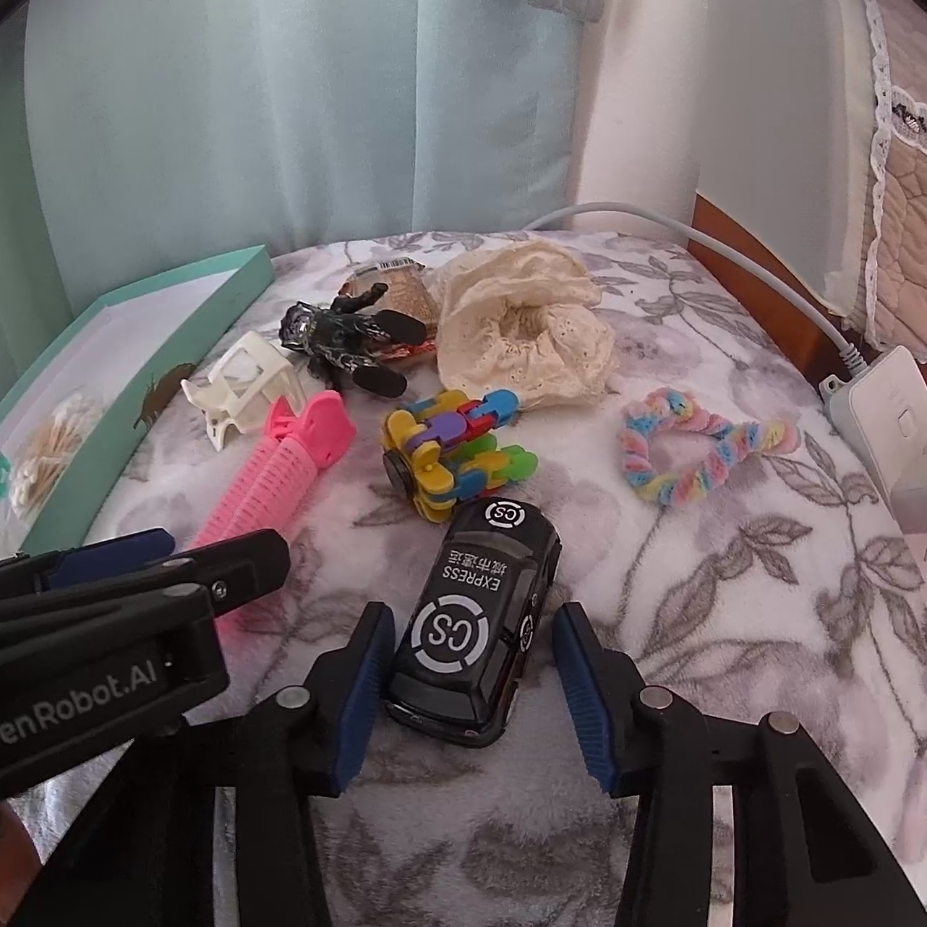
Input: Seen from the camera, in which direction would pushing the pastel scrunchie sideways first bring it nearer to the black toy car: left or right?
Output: left
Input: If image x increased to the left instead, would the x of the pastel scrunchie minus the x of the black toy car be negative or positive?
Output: negative
